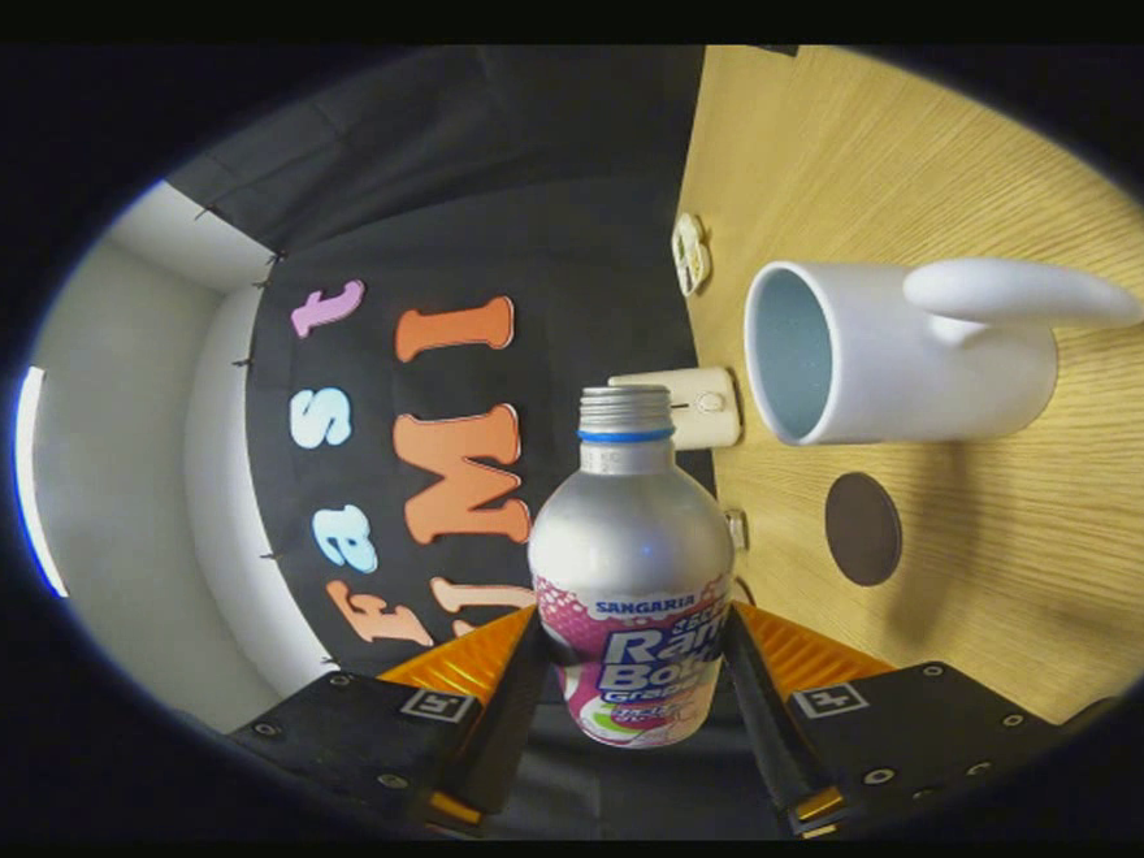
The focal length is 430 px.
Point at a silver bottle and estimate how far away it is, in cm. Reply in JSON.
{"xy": [631, 542], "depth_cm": 10.3}
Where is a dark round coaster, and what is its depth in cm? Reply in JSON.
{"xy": [862, 519], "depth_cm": 19.9}
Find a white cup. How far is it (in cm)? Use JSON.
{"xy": [845, 386], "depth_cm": 8.4}
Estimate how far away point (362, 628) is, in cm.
88.0
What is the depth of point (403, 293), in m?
0.703
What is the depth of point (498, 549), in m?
0.841
